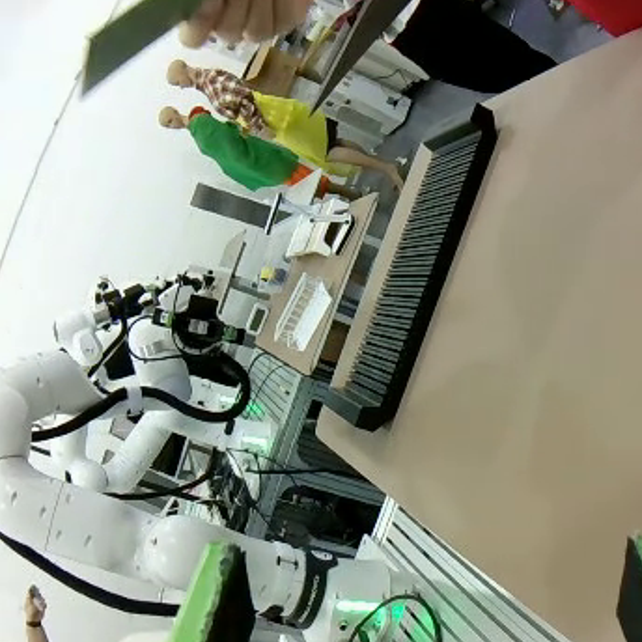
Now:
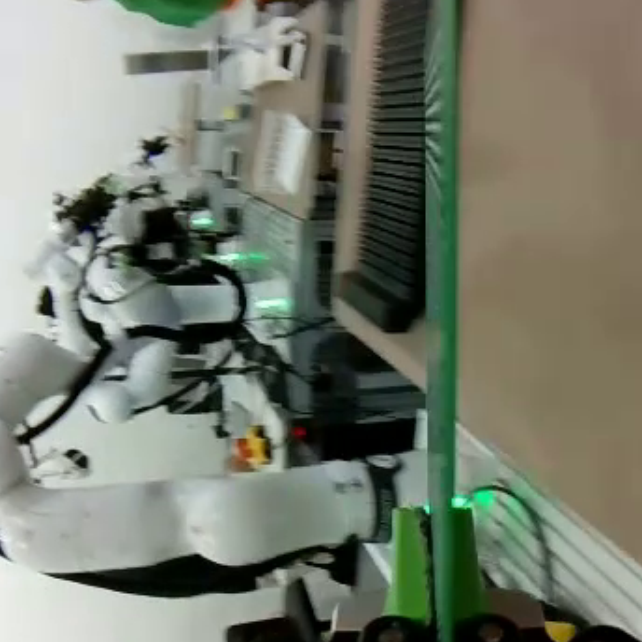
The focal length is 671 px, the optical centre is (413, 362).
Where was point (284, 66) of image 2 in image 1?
[327, 242]
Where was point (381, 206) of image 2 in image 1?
[378, 338]
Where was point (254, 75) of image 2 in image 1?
[300, 243]
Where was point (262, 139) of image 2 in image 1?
[289, 298]
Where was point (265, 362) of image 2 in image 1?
[232, 496]
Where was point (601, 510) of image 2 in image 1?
[484, 552]
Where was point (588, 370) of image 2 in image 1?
[497, 451]
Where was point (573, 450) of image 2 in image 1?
[474, 511]
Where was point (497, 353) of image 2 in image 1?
[436, 447]
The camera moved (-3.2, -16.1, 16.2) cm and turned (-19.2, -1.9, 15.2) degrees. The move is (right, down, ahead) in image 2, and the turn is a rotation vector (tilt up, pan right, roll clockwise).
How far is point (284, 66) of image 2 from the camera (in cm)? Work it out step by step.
Match in image 1: (327, 242)
Lens distortion: too large to triangulate
Estimated depth ≈ 185.0 cm
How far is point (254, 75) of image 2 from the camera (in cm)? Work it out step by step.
Match in image 1: (300, 243)
Lens distortion: too large to triangulate
Estimated depth ≈ 213.8 cm
